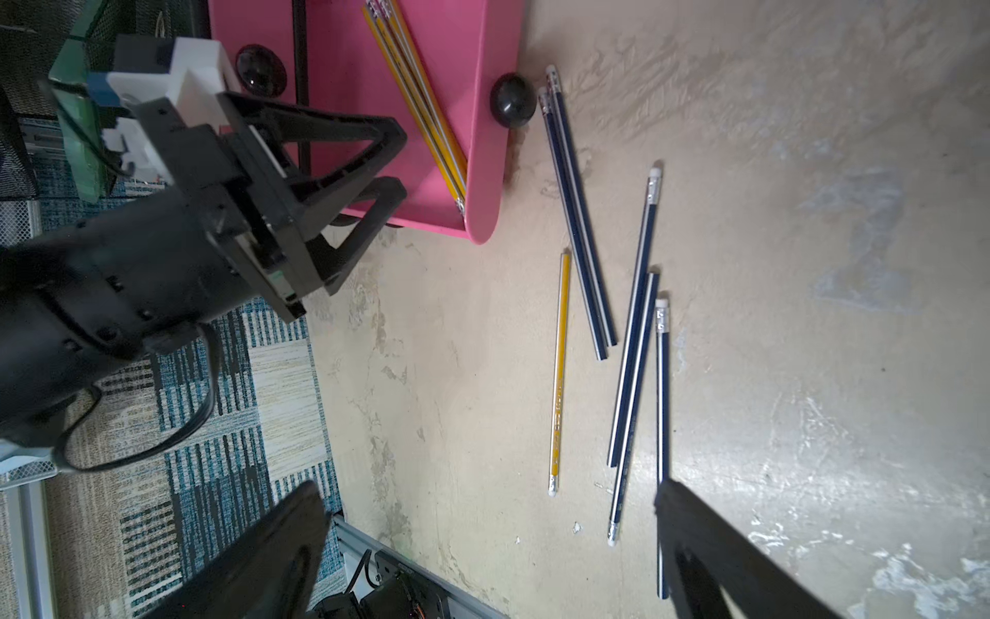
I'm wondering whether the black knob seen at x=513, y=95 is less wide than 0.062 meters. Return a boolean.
True
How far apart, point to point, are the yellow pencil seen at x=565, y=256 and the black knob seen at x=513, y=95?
0.107 meters
